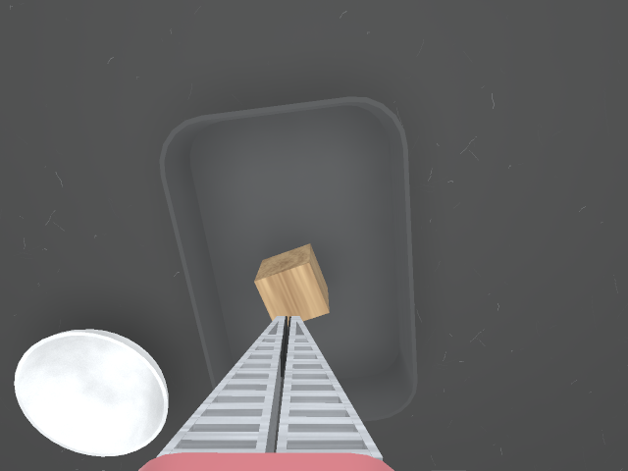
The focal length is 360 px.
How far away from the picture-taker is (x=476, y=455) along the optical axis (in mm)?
340

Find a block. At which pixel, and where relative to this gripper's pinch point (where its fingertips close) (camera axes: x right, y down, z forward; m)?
(292, 285), offset (-0.002, -0.010, 0.071)

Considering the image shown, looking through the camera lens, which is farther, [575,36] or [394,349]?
[394,349]

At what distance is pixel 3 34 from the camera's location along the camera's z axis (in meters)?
0.237

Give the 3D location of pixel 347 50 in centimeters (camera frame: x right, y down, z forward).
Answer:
(2.2, -12.1, 23.8)

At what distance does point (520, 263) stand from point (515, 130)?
0.101 m

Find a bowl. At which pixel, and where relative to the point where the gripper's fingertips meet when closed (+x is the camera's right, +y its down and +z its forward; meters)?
(92, 392), offset (-0.180, 0.093, 0.144)

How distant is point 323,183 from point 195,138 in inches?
3.71

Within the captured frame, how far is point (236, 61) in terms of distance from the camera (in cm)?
24.1

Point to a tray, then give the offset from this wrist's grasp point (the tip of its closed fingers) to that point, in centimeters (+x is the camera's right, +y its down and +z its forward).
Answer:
[291, 204], offset (-0.4, -6.5, 9.5)

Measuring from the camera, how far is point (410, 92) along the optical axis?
0.806 ft

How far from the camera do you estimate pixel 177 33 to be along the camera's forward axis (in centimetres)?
23.6

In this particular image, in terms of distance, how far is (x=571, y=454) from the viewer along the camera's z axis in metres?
0.339

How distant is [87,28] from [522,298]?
1.208 ft

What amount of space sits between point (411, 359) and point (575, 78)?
22.0 centimetres

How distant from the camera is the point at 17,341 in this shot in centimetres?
30.6

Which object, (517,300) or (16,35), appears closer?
(16,35)

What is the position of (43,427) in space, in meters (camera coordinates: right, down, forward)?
(-0.220, 0.156, 0.295)

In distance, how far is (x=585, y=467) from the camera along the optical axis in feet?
1.127

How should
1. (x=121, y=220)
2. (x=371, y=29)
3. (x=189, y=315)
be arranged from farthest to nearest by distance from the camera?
1. (x=189, y=315)
2. (x=121, y=220)
3. (x=371, y=29)
